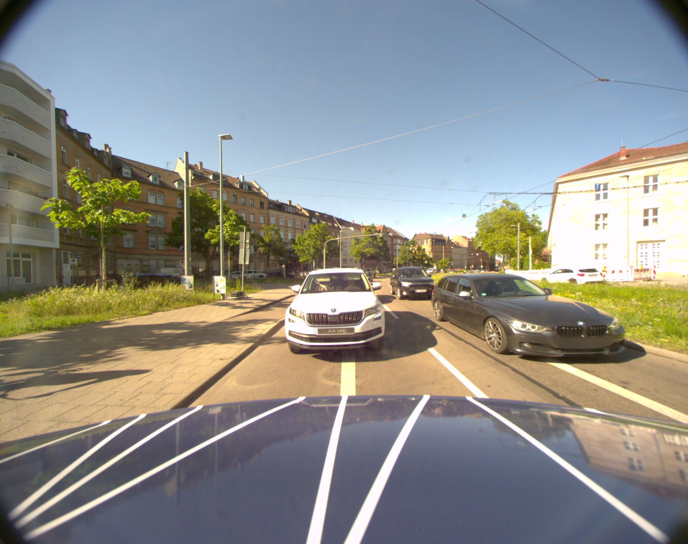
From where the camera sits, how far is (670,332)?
521 centimetres

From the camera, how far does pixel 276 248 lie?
37474mm

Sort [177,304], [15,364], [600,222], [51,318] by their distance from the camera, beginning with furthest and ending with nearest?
[600,222] > [177,304] > [51,318] > [15,364]

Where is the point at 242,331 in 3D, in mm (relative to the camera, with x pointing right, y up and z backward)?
(-2865, -1578, -6722)

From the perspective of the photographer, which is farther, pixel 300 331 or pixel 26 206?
pixel 26 206

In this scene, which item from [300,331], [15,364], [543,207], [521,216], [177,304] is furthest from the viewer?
[521,216]

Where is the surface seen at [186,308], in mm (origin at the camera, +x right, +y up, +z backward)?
(-6571, -1391, -9984)

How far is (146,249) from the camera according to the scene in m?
38.4

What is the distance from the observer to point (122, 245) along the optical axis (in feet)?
119

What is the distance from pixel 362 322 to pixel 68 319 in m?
9.56

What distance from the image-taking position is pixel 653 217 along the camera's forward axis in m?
26.0

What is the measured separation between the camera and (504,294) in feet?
19.1

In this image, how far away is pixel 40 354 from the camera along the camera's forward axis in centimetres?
466

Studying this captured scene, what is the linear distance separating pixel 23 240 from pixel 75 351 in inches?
1058

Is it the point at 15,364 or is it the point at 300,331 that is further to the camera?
the point at 15,364

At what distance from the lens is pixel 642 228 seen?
86.5 feet

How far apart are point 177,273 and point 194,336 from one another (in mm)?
39562

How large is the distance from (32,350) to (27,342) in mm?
952

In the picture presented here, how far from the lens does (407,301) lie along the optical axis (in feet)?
40.1

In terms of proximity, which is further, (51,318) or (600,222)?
(600,222)

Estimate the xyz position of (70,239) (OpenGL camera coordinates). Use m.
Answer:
(-29.28, 3.72, -25.75)

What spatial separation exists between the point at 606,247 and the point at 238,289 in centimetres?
4035

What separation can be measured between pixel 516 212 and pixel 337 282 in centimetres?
6532
